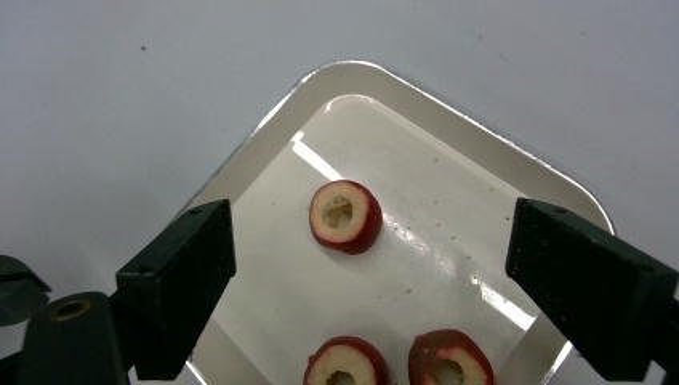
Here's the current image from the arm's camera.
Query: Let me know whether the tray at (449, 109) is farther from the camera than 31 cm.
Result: no
